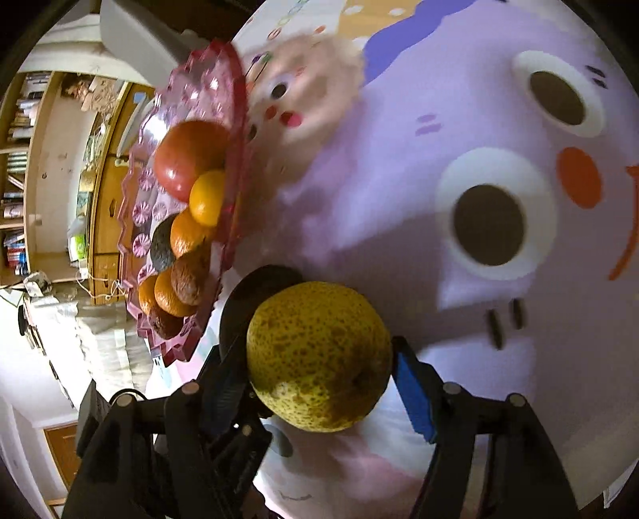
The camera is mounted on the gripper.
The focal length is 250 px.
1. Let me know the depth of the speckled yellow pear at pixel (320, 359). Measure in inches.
3.1 in
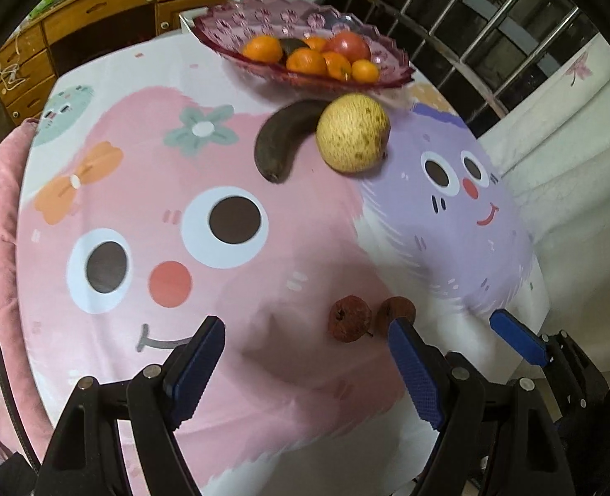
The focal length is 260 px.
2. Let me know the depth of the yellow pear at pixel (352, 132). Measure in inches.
7.2 in
